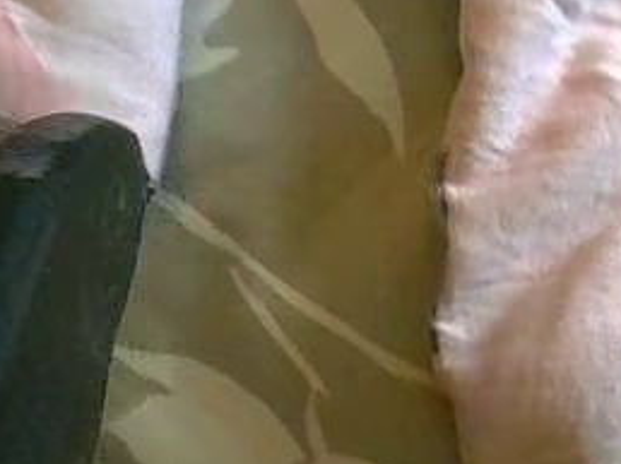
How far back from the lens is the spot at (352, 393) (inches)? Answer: around 6.7 inches
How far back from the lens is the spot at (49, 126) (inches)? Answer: around 3.6 inches
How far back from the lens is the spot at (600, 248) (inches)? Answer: around 5.8 inches
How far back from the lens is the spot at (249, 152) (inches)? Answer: around 7.0 inches
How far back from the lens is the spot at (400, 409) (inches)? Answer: around 6.6 inches
